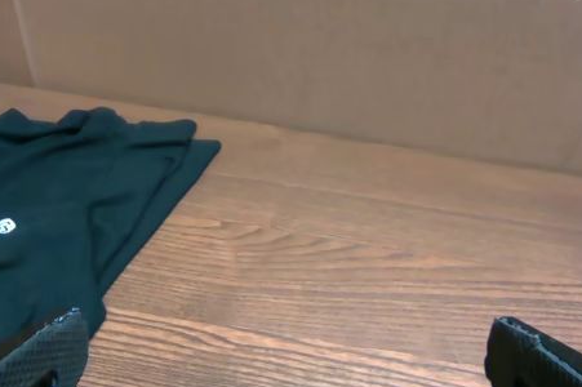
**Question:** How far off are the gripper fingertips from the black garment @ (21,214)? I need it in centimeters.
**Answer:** That's about 34.9 centimeters.

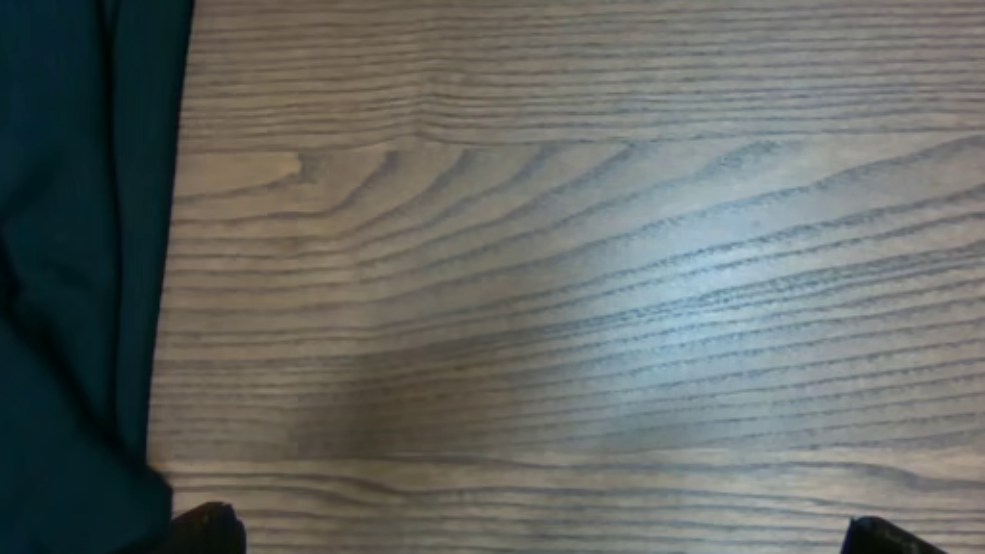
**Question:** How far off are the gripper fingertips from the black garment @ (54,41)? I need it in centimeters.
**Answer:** That's about 27.7 centimeters.

